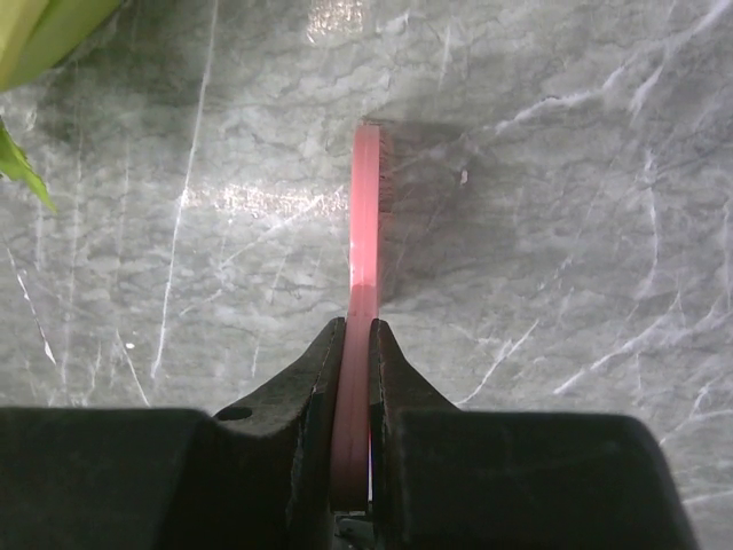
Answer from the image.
[request] What is the depth value of point (x=104, y=143)? Measure in inches. Reply in plain English.
[reply] The range from the camera to point (x=104, y=143) is 11.1 inches.
[request] What is the depth value of point (x=166, y=172)? Measure in inches. Reply in plain English.
[reply] The distance between the lens and point (x=166, y=172) is 11.1 inches.
[request] So is point (x=247, y=76) further from the camera than 5.7 inches, would you say? Answer yes or no.
[reply] Yes.
[request] How far away from the viewer does point (x=242, y=222) sit? Measure in inches. Reply in plain English.
[reply] Point (x=242, y=222) has a depth from the camera of 11.3 inches.
[request] What is the depth value of point (x=644, y=371)? Measure in inches. Reply in plain English.
[reply] Point (x=644, y=371) sits 10.9 inches from the camera.
[request] Depth check: which is nearer the camera, point (x=427, y=267) or point (x=590, y=109)? Reply in plain English.
[reply] In the depth comparison of point (x=427, y=267) and point (x=590, y=109), the closer one is point (x=590, y=109).
[request] Please determine how far apart point (x=242, y=222) and point (x=590, y=109) are. Measure in inches. Reply in plain English.
[reply] Point (x=242, y=222) and point (x=590, y=109) are 8.2 inches apart.
